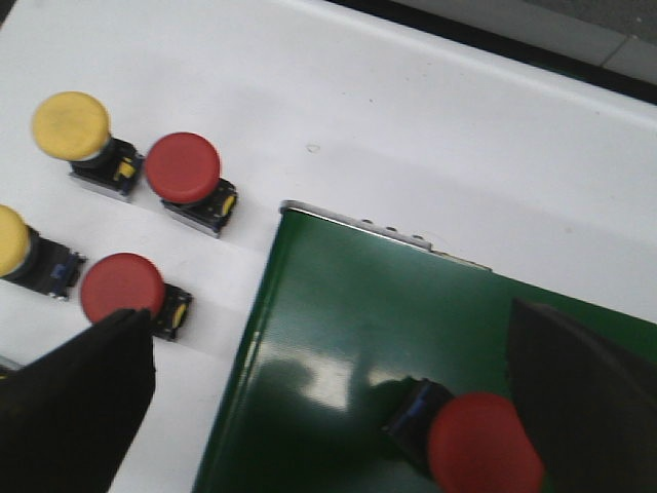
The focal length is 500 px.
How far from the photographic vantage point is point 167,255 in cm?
31.4

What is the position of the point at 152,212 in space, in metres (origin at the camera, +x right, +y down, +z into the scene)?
(-0.112, -0.007, 0.320)

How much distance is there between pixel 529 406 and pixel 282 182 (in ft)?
0.845

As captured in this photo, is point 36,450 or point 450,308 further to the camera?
point 450,308

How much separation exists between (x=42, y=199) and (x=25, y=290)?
0.185 feet

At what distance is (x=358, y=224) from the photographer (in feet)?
0.845

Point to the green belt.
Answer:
(339, 340)

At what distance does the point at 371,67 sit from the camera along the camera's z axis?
36.6cm

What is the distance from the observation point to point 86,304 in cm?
23.3

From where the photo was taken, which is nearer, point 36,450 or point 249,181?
point 36,450

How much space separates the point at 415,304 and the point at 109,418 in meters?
0.185

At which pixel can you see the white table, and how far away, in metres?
[411,114], 0.357 metres

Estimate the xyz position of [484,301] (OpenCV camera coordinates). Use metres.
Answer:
(0.077, 0.039, 0.253)

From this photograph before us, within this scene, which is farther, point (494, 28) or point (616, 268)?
point (494, 28)

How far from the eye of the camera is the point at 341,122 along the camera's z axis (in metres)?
0.351

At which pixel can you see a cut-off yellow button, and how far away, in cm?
(11,241), 23.7 cm

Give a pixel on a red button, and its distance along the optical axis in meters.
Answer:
[482, 445], 0.176 meters

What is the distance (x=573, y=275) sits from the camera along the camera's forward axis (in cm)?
33.1

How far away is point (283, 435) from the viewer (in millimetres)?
229

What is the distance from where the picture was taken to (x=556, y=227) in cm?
34.1
